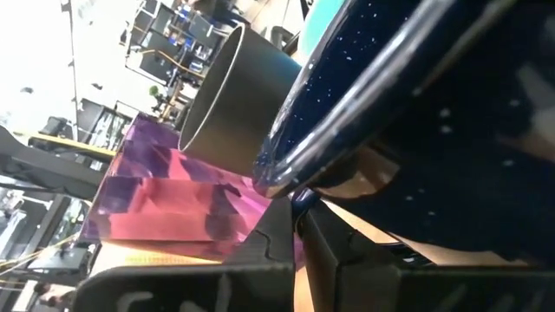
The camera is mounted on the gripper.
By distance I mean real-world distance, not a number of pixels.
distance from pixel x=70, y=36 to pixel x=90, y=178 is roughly 370.9 centimeters
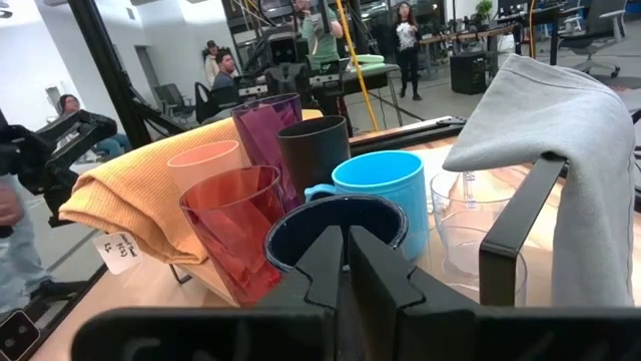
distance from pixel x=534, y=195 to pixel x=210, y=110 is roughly 351.1 centimeters
